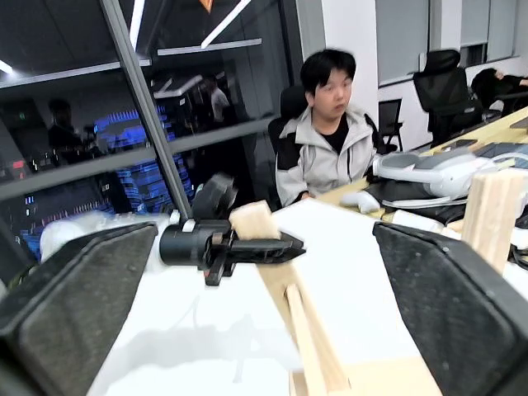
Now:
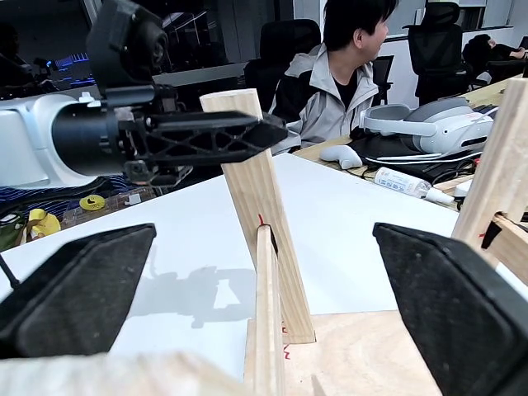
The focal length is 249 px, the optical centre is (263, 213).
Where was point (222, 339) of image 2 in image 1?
[265, 384]
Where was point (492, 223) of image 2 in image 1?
hidden
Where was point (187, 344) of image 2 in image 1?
[236, 388]
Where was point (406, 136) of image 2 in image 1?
[416, 183]
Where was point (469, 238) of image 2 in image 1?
hidden
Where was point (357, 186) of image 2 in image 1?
hidden
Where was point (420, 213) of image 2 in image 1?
hidden
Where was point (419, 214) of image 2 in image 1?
hidden
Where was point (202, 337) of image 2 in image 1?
[248, 382]
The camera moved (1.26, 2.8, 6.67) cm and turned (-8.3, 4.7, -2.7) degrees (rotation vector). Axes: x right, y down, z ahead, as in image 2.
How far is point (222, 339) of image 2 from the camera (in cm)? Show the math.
Match in image 1: (265, 384)
Lens distortion: small
With the camera's turn undone = (265, 384) rotated by (8.3, -4.7, 2.7) degrees = (239, 335)
Shift in x = 239 - 222 = 17 px
Pixels from centre = 239 - 263 = -24 px
Depth = (focal length * move right - pixels from centre * move ahead) / shift = (249 * 1.26 - (-24) * 6.67) / 17 = (313.74 - (-160.08)) / 17 = 473.82 / 17 = 27.9 cm
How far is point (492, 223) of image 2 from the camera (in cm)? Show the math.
Match in image 1: hidden, so can't triangulate
Depth by eye: about 16.3 cm
